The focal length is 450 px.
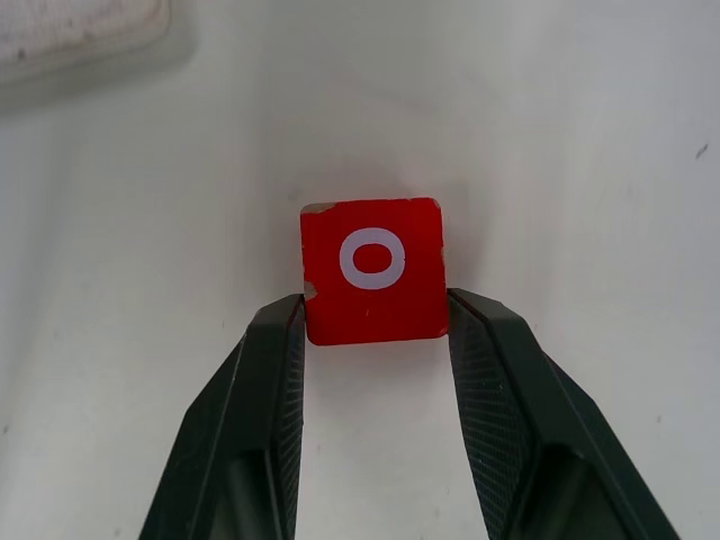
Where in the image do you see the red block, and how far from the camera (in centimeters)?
[374, 271], 9.6 centimeters

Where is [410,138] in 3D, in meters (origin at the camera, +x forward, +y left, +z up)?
(0.112, -0.014, 0.033)

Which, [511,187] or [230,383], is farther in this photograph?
[511,187]

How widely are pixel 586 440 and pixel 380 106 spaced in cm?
8.7

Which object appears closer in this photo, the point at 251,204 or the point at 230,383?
the point at 230,383

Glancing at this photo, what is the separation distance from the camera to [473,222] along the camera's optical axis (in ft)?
0.367

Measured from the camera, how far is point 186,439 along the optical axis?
6.2 centimetres

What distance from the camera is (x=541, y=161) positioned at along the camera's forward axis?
11.2cm

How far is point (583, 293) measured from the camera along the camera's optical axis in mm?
112

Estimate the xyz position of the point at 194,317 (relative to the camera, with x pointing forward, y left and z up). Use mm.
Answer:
(112, 40, -12)

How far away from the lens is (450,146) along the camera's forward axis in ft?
0.368

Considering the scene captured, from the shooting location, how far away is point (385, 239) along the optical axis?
3.81 inches

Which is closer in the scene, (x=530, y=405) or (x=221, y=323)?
(x=530, y=405)

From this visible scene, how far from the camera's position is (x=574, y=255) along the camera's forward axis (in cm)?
11.2

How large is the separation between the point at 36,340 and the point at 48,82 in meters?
0.064

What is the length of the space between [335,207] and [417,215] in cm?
1.8

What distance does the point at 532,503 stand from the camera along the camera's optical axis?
6.2 cm
